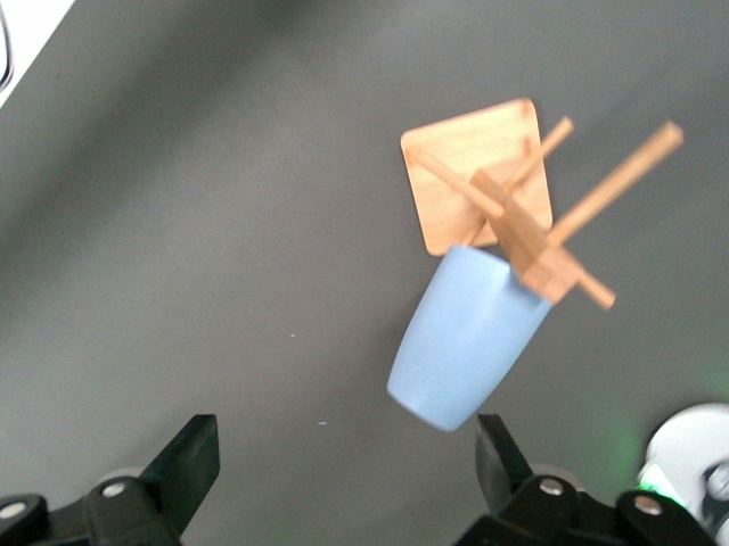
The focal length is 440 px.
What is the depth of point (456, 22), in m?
0.498
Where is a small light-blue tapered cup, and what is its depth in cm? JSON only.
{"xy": [476, 317], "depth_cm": 26.5}
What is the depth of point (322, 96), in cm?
54.3
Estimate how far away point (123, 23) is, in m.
0.541
